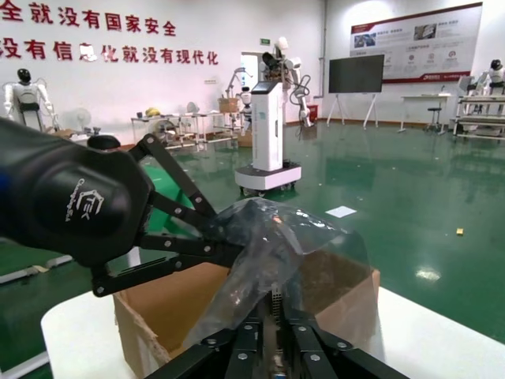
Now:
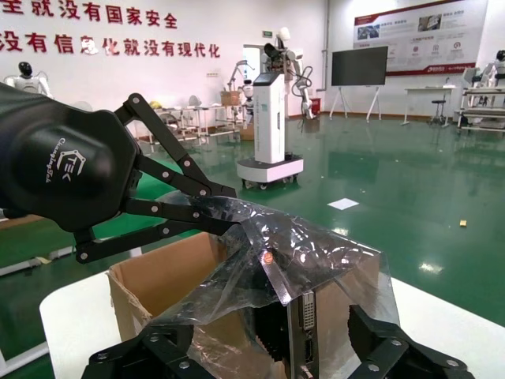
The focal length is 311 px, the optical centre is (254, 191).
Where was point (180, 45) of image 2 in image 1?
[178, 52]
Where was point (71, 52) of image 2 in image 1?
[70, 59]
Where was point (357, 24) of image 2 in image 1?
[353, 32]
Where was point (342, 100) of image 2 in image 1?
[339, 107]
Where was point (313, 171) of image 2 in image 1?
[311, 178]
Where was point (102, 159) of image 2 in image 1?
[119, 197]
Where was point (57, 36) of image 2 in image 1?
[57, 43]
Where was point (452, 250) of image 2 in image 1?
[449, 258]
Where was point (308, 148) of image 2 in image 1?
[305, 155]
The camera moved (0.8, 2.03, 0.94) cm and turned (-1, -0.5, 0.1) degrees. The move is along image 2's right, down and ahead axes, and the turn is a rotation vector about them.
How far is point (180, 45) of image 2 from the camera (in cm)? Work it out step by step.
Match in image 1: (178, 52)
Lens distortion: small
With the camera's turn undone = (178, 52) rotated by (1, 0.5, -0.1) degrees = (180, 46)
Shift in y = 46 - 45 = 1 px, too small to triangulate
Depth by eye ≈ 504.8 cm
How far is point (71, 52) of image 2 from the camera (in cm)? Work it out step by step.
Match in image 1: (70, 59)
Lens distortion: small
With the camera's turn undone = (70, 59) rotated by (1, 0.5, -0.1) degrees = (72, 54)
Shift in y = 54 - 52 = 2 px, too small to triangulate
Depth by eye ≈ 433.0 cm
